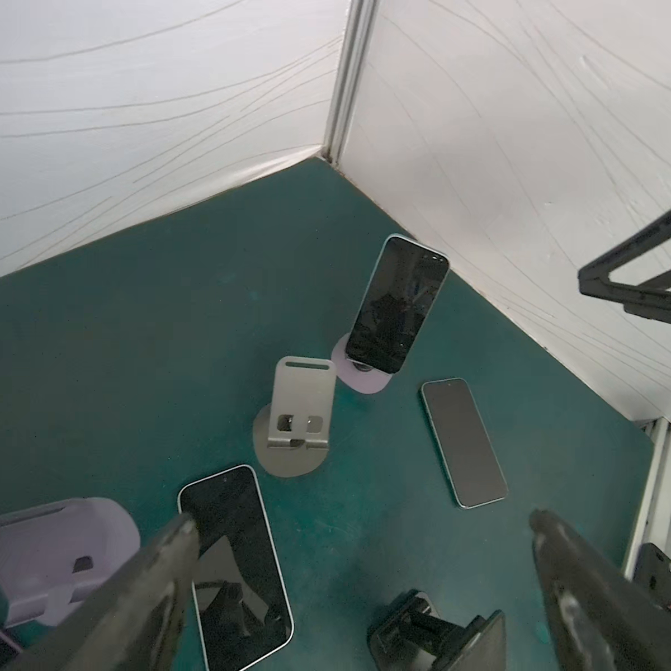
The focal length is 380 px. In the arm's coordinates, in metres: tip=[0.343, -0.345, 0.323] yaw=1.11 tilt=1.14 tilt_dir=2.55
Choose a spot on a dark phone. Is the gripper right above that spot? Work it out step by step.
Dark phone: pixel (241, 597)
Where the gripper would land: (269, 604)
Offset right in the image ~ -0.025 m
Offset up in the image ~ 0.005 m
Image right, in the arm's axes = (cos(yaw), sin(yaw)) = (cos(1.11), sin(1.11)) = (0.445, 0.896)
Image up, in the arm's axes = (-sin(yaw), cos(yaw)) = (-0.896, 0.445)
Move = offset right * image right + offset up * image up = -0.025 * (0.445, 0.896) + 0.005 * (-0.896, 0.445) = (-0.016, -0.020) m
Goal = tip + move = (0.343, -0.345) + (-0.016, -0.020) = (0.327, -0.365) m
Distance to move = sqrt((-0.016)**2 + (-0.020)**2) = 0.026 m
Lined up (within 0.02 m)? 0.026 >= 0.02, so no
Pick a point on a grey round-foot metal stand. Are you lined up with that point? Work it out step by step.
Grey round-foot metal stand: pixel (286, 462)
Where the gripper would land: (269, 604)
Offset right in the image ~ 0.000 m
Offset up in the image ~ 0.116 m
Image right, in the arm's axes = (cos(yaw), sin(yaw)) = (cos(1.11), sin(1.11)) = (0.445, 0.896)
Image up, in the arm's axes = (-sin(yaw), cos(yaw)) = (-0.896, 0.445)
Move = offset right * image right + offset up * image up = 0.000 * (0.445, 0.896) + 0.116 * (-0.896, 0.445) = (-0.104, 0.052) m
Goal = tip + move = (0.343, -0.345) + (-0.104, 0.052) = (0.239, -0.293) m
Distance to move = sqrt((-0.104)**2 + 0.052**2) = 0.116 m
Lined up (within 0.02 m)? 0.116 >= 0.02, so no
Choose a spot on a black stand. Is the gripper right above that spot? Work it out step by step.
Black stand: pixel (416, 641)
Where the gripper would land: (269, 604)
Offset right in the image ~ 0.117 m
Offset up in the image ~ -0.024 m
Image right, in the arm's axes = (cos(yaw), sin(yaw)) = (cos(1.11), sin(1.11)) = (0.445, 0.896)
Image up, in the arm's axes = (-sin(yaw), cos(yaw)) = (-0.896, 0.445)
Move = offset right * image right + offset up * image up = 0.117 * (0.445, 0.896) + (-0.024) * (-0.896, 0.445) = (0.074, 0.094) m
Goal = tip + move = (0.343, -0.345) + (0.074, 0.094) = (0.417, -0.251) m
Distance to move = sqrt(0.074**2 + 0.094**2) = 0.120 m
Lined up (within 0.02 m)? 0.120 >= 0.02, so no
